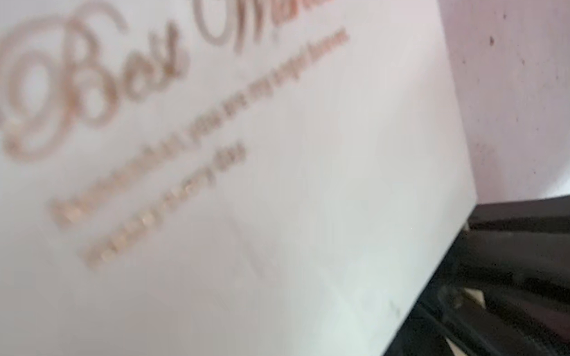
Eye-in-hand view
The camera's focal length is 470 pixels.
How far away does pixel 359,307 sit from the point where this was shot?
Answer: 2.9 inches.
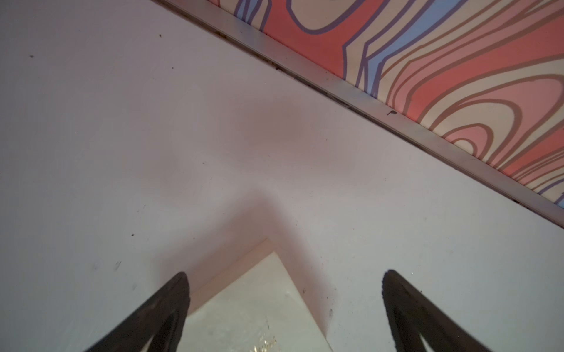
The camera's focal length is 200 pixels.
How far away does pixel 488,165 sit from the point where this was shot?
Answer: 9.2 inches.
